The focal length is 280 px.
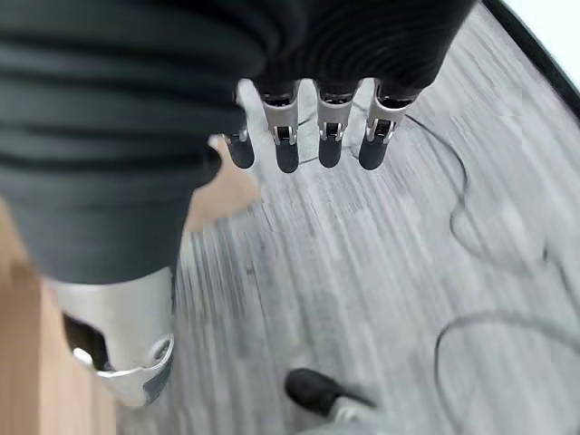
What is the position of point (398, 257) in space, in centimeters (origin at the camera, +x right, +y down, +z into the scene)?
(27.5, 6.3, 64.1)

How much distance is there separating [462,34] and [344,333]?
897mm

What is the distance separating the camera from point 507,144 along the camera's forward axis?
2.251 ft

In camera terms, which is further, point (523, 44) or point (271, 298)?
point (523, 44)

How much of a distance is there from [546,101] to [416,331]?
672 mm

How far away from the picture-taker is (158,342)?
0.069 meters

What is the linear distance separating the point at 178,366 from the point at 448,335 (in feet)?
1.908

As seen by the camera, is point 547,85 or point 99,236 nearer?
point 99,236

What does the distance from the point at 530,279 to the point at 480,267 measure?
93 millimetres

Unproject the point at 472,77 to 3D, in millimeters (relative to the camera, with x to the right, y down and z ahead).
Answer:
(527, -408, 764)

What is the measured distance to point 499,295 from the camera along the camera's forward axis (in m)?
0.581

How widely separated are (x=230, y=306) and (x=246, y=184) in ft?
0.947

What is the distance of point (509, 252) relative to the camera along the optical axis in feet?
1.986

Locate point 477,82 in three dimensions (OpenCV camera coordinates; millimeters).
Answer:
(535, -392, 758)

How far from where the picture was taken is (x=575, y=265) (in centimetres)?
57.6

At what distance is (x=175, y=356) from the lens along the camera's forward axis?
0.661 meters

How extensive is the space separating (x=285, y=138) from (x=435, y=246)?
1.949 ft

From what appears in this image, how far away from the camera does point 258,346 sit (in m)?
0.633

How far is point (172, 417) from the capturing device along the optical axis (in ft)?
2.026

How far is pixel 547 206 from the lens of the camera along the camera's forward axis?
624 millimetres

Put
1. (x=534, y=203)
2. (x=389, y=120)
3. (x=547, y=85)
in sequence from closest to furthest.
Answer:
1. (x=389, y=120)
2. (x=534, y=203)
3. (x=547, y=85)

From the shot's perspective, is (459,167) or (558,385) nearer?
(558,385)

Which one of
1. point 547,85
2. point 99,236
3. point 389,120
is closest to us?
point 99,236
